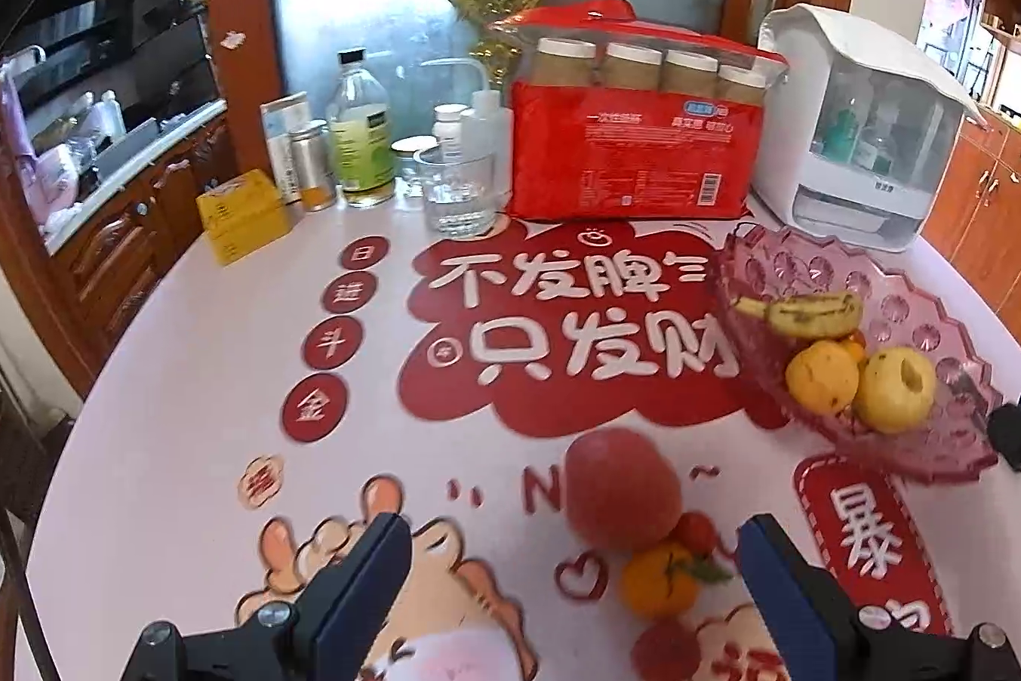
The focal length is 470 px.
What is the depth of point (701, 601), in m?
0.23
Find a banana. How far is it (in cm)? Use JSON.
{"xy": [808, 315], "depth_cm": 29.2}
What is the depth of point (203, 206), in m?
0.43
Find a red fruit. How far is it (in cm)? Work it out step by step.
Pixel: (624, 492)
Endpoints: (622, 428), (622, 551)
Size in the image = 551 - 428 = 123 px
Real size ≈ 6.0 cm
Depth = focal length * real size / size in the image = 470 * 6.0 / 123 = 22.9 cm
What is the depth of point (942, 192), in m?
1.44
